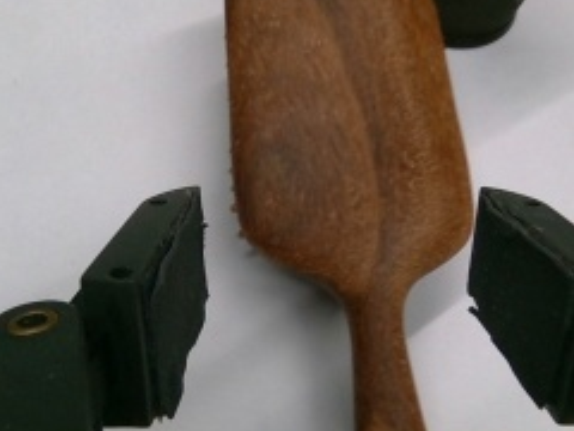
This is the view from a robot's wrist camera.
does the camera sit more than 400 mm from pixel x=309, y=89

No.

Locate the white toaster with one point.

I'd need a view that shows the white toaster, and this one doesn't.

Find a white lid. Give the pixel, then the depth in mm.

I don't see any white lid in this image.

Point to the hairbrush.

x=338, y=144

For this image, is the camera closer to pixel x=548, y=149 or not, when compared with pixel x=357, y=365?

No.

